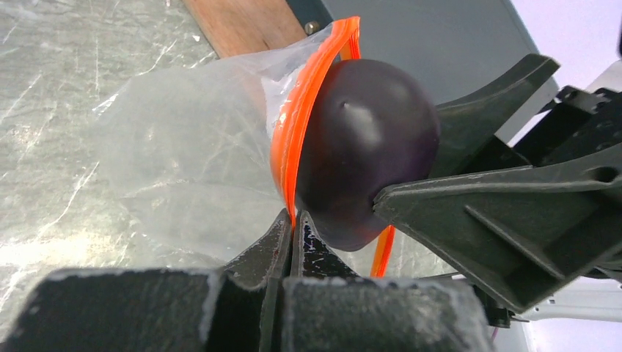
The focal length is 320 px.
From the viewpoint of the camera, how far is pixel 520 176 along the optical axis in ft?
0.395

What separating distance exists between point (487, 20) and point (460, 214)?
1.157 feet

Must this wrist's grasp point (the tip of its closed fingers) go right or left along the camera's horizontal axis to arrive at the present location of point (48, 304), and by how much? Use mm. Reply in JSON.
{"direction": "left", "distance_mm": 21}

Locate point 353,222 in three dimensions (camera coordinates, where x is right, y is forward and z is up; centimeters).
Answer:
(2.0, 14.7, -2.1)

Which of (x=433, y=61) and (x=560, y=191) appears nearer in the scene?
(x=560, y=191)

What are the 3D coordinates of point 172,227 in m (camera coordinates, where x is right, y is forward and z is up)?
(-0.187, 0.429, -0.068)

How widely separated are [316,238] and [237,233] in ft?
1.282

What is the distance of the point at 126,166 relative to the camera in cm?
42.0

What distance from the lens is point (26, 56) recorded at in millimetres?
394

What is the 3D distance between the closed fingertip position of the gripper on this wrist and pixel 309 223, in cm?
3.0

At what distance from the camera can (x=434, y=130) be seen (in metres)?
0.144

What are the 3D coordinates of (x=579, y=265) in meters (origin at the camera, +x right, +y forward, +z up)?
(0.104, 0.121, -0.034)

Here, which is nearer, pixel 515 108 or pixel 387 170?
pixel 387 170

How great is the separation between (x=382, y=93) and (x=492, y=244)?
0.080 metres

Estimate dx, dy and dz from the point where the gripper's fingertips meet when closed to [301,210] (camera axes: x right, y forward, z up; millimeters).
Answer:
(3, -12, 3)

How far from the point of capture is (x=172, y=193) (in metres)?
0.442

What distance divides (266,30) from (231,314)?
633 millimetres

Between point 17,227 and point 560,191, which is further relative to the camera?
point 17,227

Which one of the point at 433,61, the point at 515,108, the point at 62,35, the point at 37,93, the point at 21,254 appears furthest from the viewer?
the point at 62,35

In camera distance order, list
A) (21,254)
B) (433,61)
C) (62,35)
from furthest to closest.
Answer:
1. (62,35)
2. (21,254)
3. (433,61)

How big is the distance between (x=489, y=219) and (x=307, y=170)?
7.8cm

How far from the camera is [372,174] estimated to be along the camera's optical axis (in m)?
0.133

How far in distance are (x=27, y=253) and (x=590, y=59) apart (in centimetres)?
107.9

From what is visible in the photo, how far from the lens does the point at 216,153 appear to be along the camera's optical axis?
483 millimetres

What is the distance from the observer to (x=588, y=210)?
122mm

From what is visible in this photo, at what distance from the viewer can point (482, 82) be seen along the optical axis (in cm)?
34.4

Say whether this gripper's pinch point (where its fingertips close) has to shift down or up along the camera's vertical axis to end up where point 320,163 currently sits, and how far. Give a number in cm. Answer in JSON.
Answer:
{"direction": "up", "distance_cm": 2.4}
